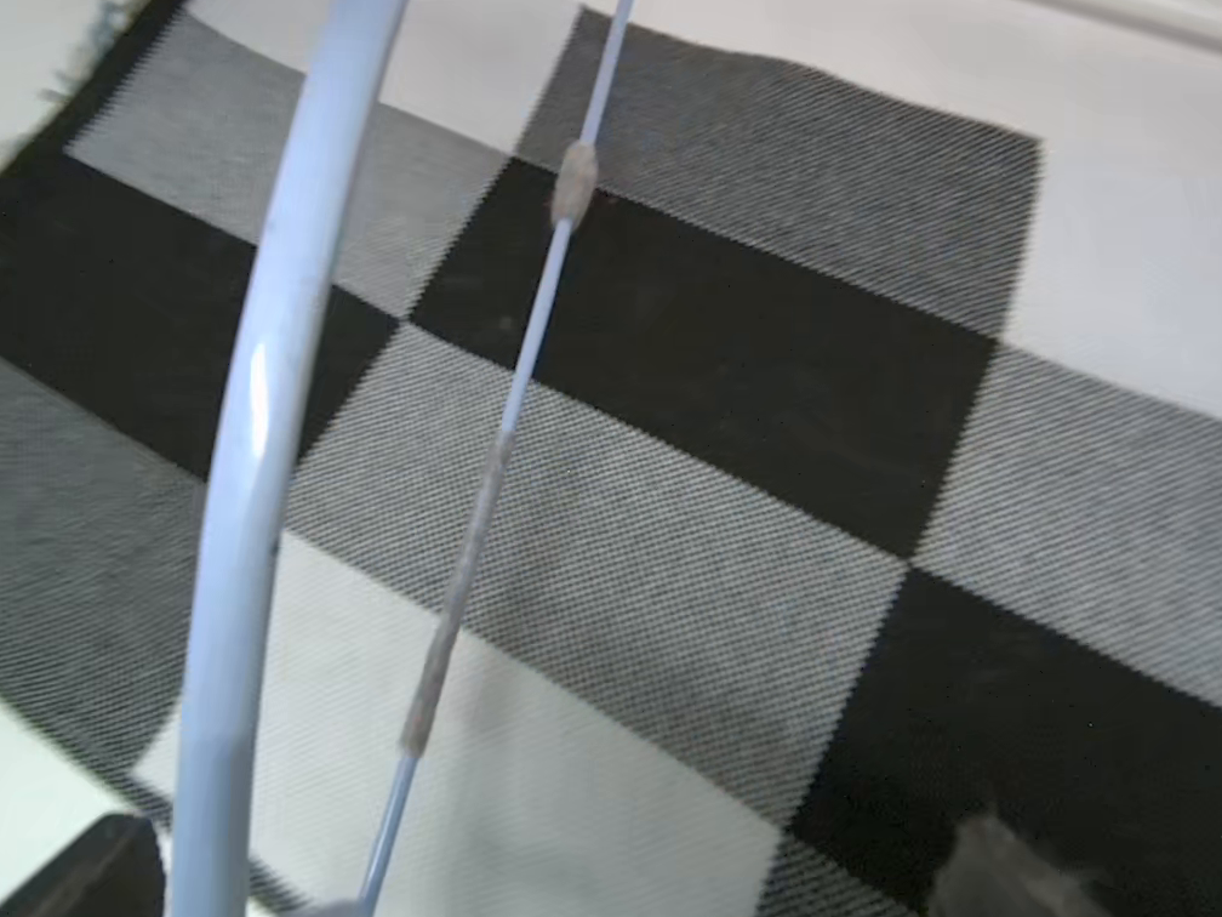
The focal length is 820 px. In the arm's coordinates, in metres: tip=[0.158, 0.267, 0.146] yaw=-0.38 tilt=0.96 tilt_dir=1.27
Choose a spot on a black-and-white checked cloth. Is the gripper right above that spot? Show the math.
Black-and-white checked cloth: at (889, 575)
Spot straight below the gripper: (590, 864)
Offset right in the picture ~ 0.084 m
Offset up in the picture ~ 0.066 m
Picture right, in the arm's axes = (cos(yaw), sin(yaw)) = (cos(-0.38), sin(-0.38)) = (0.929, -0.371)
Picture up, in the arm's axes = (-sin(yaw), cos(yaw)) = (0.371, 0.929)
Move = offset right * picture right + offset up * picture up = 0.084 * (0.929, -0.371) + 0.066 * (0.371, 0.929) = (0.103, 0.030) m
New position = tip + move = (0.158, 0.267) + (0.103, 0.030) = (0.261, 0.297) m
Length of the move = sqrt(0.103**2 + 0.030**2) = 0.107 m
Lined up (within 0.02 m)? 0.107 >= 0.02, so no
